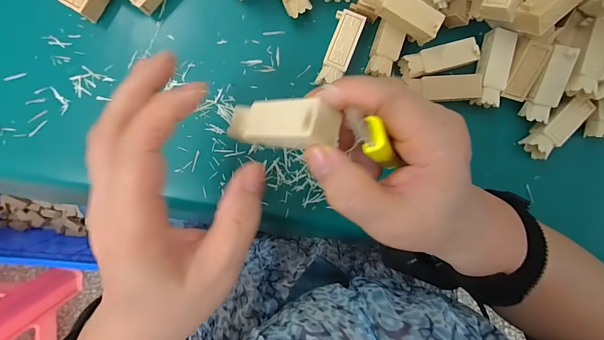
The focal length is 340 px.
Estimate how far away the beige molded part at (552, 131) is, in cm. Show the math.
Endpoints: (528, 152), (590, 99)
Real size ≈ 6.9 cm
Size in the image = √((590 - 528)² + (152 - 99)²) = 82 px
Depth = focal length × real size / size in the image = 340 × 6.9 / 82 = 28.6 cm
